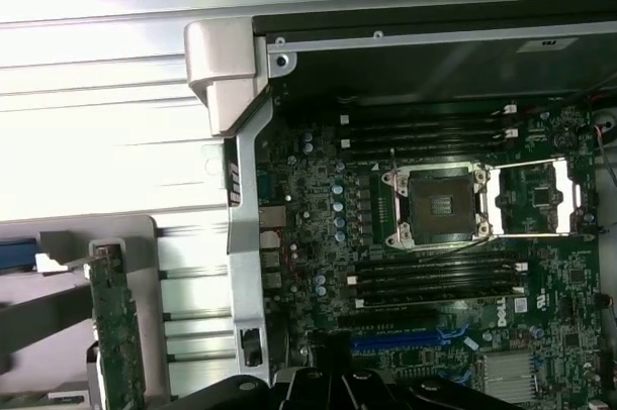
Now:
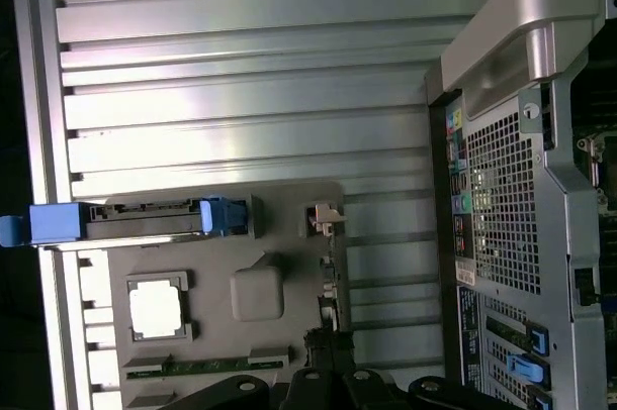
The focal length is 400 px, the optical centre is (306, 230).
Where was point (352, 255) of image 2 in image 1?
[166, 288]
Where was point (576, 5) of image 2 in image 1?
[234, 65]
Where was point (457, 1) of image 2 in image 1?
hidden
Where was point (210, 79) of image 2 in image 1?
[21, 113]
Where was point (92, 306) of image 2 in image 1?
out of view
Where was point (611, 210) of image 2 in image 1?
[417, 244]
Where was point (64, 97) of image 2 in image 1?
out of view
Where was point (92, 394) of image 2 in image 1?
out of view
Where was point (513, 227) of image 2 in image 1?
hidden
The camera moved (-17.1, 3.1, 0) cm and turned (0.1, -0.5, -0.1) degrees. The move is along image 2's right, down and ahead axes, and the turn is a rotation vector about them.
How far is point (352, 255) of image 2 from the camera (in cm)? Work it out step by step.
Same point in image 1: (166, 288)
Lens distortion: small
With the camera's turn undone = (166, 288) rotated by (-0.1, 0.5, 0.1) degrees = (170, 288)
Shift in x = 170 - 352 = -182 px
Pixels from centre = 170 - 306 = -136 px
Depth = (focal length × move right - pixels from centre × move ahead) / shift = (400 × (-17.1) - (-136) × 0) / (-182) = (-6840 - 0) / (-182) = -6840 / (-182) = 37.6 cm
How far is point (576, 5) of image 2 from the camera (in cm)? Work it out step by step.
Same point in image 1: (234, 65)
Lens distortion: small
With the camera's turn undone = (234, 65) rotated by (-0.1, 0.5, 0.1) degrees = (238, 66)
Shift in x = 238 - 576 = -338 px
Pixels from centre = 238 - 306 = -68 px
Depth = (focal length × move right - pixels from centre × move ahead) / shift = (400 × (-17.1) - (-68) × 0) / (-338) = (-6840 - 0) / (-338) = -6840 / (-338) = 20.2 cm
